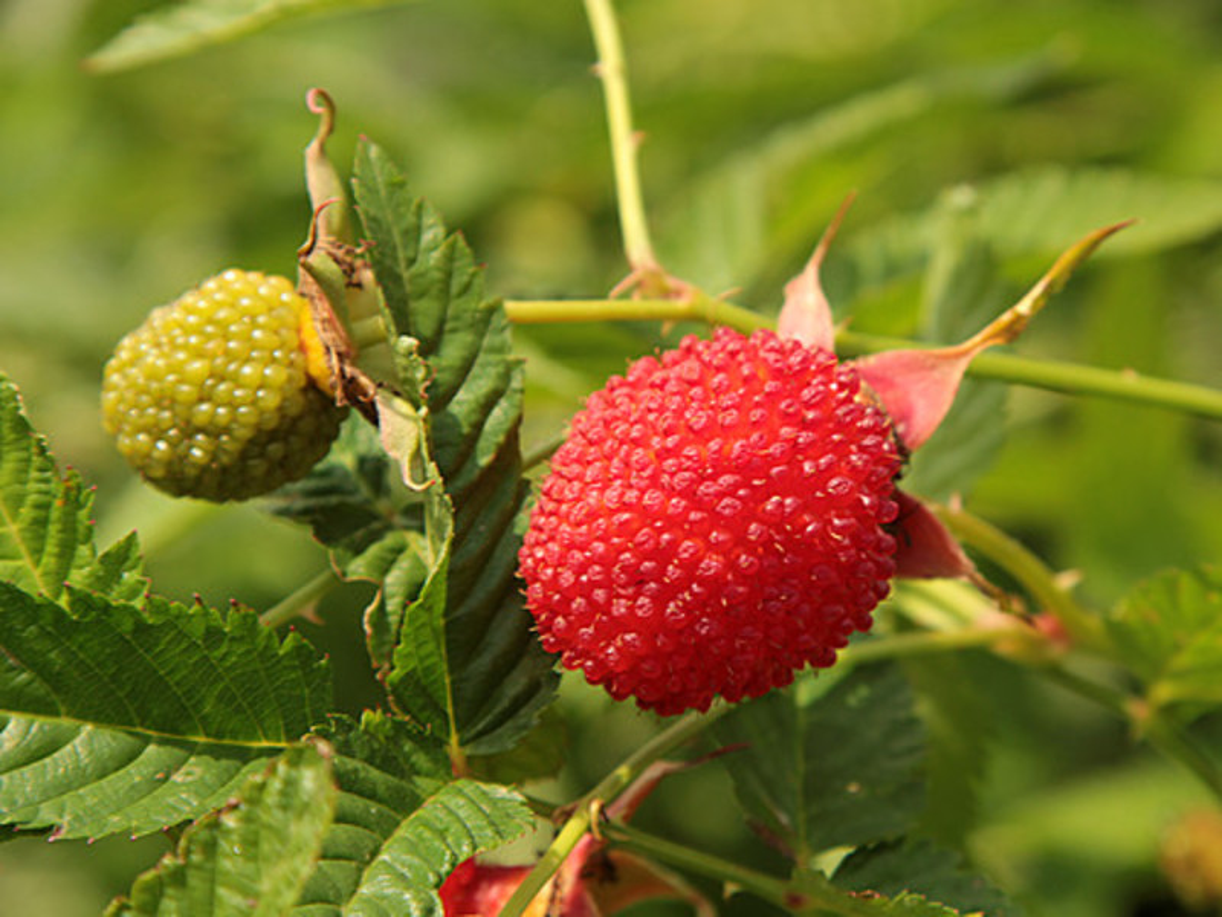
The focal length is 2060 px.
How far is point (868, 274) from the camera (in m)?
0.185
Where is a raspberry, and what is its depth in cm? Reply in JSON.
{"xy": [715, 521], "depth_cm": 12.0}
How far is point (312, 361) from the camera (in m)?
0.132
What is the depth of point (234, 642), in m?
0.119
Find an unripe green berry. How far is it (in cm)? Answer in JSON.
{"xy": [222, 390], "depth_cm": 13.1}
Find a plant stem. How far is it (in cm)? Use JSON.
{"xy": [636, 312], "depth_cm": 14.1}
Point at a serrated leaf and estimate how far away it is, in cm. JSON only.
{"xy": [474, 465], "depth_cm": 12.6}
